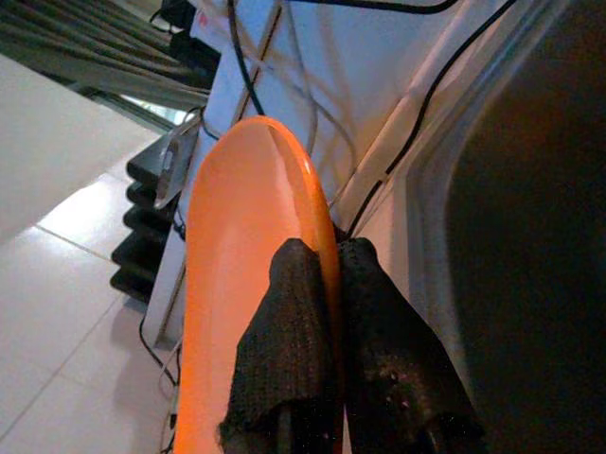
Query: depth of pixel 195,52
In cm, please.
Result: Approximately 48.5 cm.
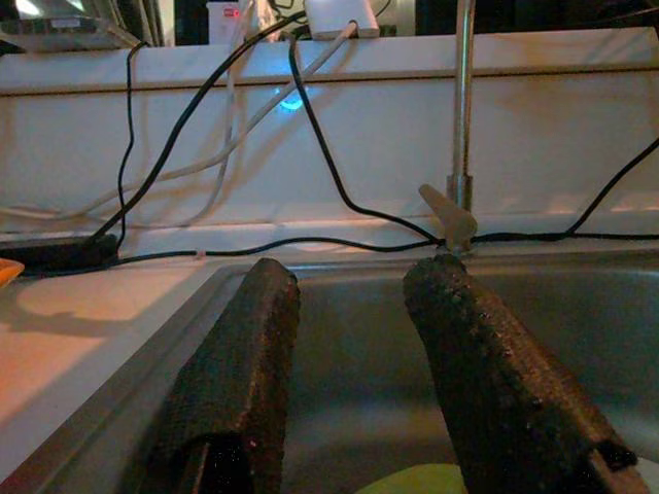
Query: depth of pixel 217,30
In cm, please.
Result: Approximately 49.7 cm.
